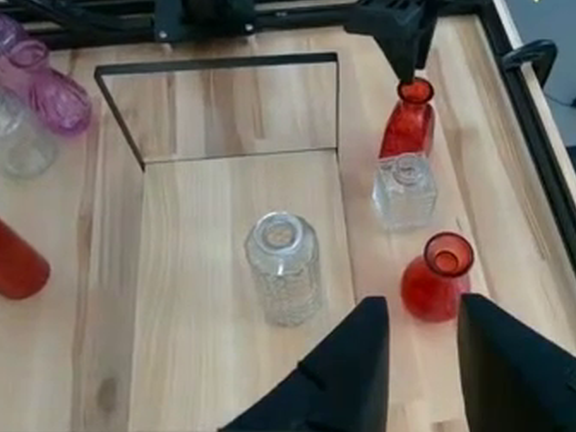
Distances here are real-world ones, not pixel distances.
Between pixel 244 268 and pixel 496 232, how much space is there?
0.272 meters

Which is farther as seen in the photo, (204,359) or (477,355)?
(204,359)

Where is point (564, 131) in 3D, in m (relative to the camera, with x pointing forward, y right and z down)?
(1.684, 0.891, -0.274)

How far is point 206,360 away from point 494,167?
0.379m

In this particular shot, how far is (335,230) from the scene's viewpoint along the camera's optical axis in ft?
1.796

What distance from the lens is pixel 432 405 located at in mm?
502

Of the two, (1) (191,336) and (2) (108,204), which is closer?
(1) (191,336)

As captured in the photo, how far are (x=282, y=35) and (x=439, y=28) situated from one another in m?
0.212

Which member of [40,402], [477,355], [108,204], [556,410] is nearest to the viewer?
[556,410]

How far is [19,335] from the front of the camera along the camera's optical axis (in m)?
0.569

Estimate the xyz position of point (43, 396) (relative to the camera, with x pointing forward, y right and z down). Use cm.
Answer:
(53.9, -21.8, 16.5)

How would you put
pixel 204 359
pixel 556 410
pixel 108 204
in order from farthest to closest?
pixel 108 204
pixel 204 359
pixel 556 410

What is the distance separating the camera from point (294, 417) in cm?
6.1

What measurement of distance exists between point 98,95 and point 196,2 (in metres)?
0.164

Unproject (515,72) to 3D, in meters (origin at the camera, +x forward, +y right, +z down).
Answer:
(0.670, 0.287, -0.181)

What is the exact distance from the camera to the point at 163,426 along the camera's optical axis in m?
0.473

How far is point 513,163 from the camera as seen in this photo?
62.1cm

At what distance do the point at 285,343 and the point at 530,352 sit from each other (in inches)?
17.12

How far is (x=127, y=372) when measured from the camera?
0.542 meters

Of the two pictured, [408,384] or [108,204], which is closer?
[408,384]

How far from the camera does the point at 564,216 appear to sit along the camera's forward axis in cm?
57.6

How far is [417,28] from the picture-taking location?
0.446 meters

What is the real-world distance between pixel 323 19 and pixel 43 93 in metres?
0.351
